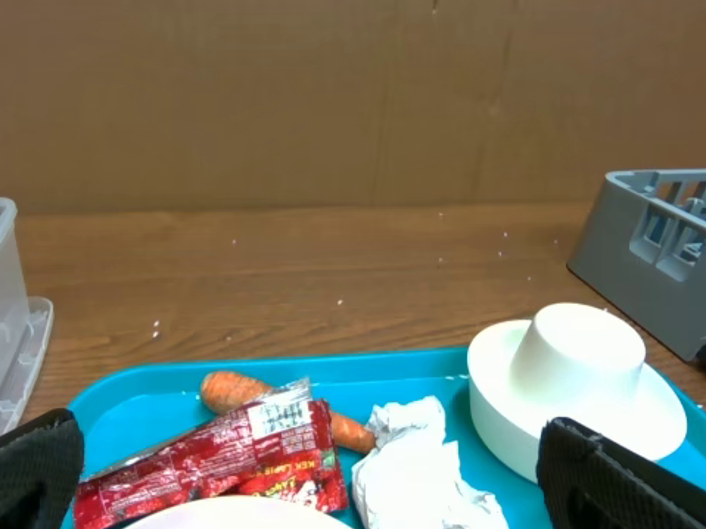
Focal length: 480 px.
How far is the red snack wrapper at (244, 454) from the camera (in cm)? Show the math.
Physical size ≈ 11.5 cm
Endpoints: (115, 465), (335, 448)
Apparent size = √((335 − 115)² + (465 − 448)²) = 221 px
Depth = focal length × physical size / apparent size = 480 × 11.5 / 221 = 25.0 cm
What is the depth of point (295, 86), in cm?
55.6
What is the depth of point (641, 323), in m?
0.428
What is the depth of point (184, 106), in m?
0.550
